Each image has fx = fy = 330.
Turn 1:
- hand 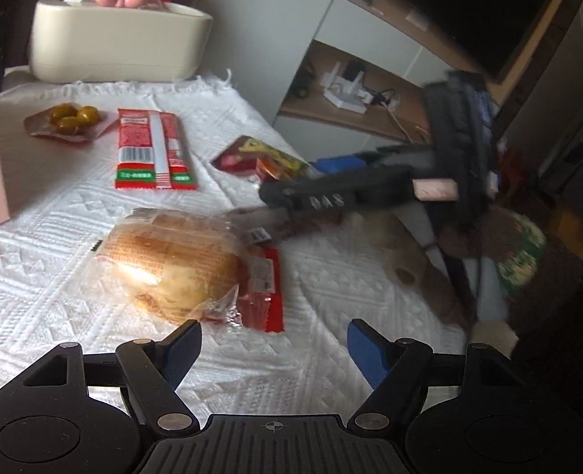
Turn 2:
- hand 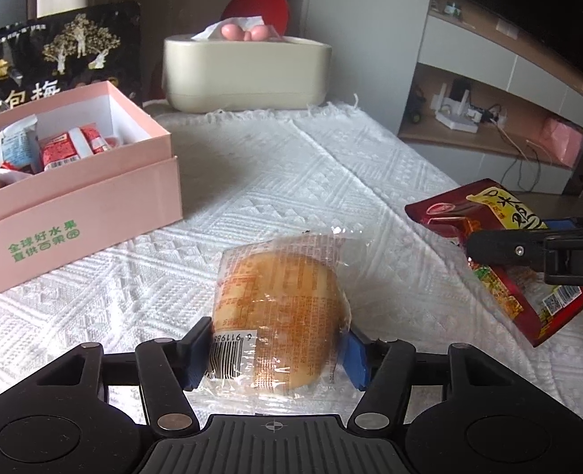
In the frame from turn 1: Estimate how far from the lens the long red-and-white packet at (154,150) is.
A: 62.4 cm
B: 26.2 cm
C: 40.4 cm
B: 26.2 cm
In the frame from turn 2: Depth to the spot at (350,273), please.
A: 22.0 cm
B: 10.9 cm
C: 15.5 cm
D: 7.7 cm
A: 22.0 cm
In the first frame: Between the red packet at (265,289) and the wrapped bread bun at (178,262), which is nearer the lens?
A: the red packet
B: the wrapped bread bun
B: the wrapped bread bun
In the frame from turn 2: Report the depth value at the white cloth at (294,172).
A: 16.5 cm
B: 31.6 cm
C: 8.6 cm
B: 31.6 cm
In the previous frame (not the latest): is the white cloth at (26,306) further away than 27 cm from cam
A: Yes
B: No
B: No
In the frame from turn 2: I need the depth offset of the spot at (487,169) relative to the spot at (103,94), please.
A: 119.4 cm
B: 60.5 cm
A: 119.4 cm
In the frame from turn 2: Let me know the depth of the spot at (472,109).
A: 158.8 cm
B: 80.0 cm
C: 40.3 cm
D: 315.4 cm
A: 158.8 cm
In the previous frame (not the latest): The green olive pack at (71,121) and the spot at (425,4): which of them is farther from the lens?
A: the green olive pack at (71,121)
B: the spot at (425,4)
B: the spot at (425,4)
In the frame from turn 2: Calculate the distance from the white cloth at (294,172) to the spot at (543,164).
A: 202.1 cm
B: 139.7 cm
A: 202.1 cm
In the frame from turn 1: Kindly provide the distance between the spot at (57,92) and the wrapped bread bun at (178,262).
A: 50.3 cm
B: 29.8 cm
B: 29.8 cm
